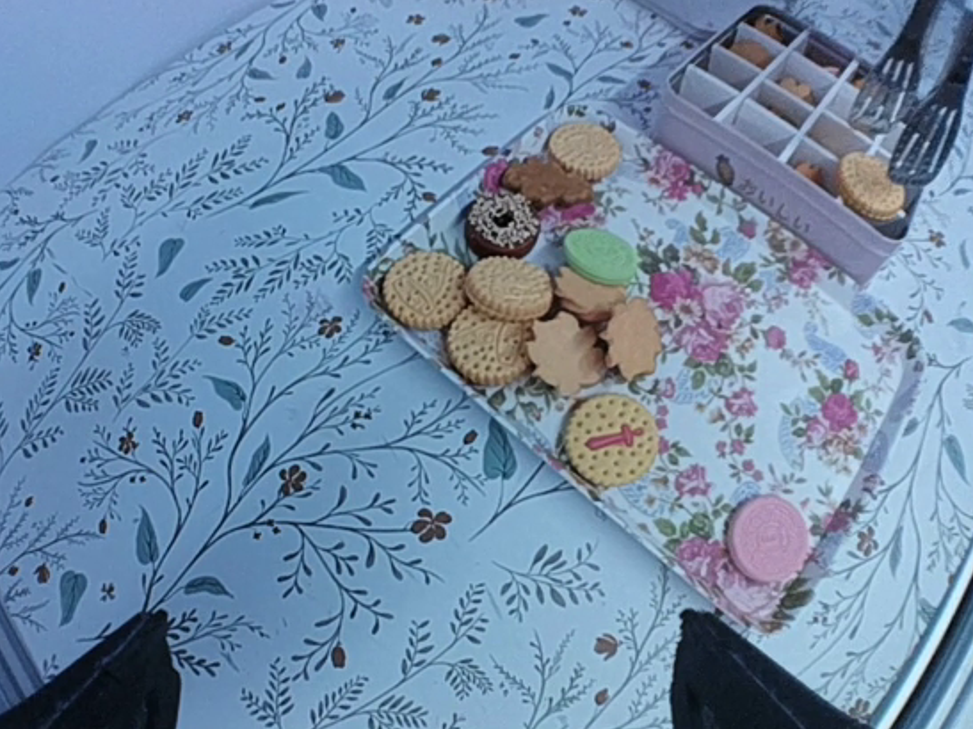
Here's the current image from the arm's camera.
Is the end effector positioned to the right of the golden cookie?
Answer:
No.
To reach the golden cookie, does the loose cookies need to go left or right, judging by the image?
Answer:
right
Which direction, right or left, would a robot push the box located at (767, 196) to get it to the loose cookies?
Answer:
left
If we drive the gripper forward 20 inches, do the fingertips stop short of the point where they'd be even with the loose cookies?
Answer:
No.
